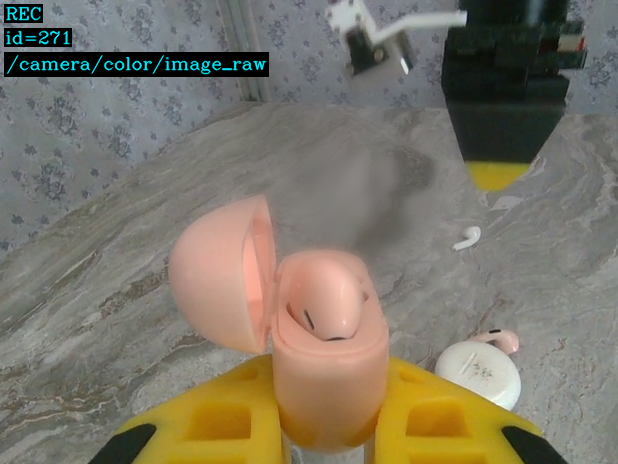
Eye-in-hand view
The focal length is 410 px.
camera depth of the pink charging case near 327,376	6.1cm
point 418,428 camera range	6.9cm
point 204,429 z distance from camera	6.9cm
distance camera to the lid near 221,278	6.6cm
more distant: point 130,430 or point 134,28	point 134,28
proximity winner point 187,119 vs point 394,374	point 394,374
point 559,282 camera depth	30.6cm
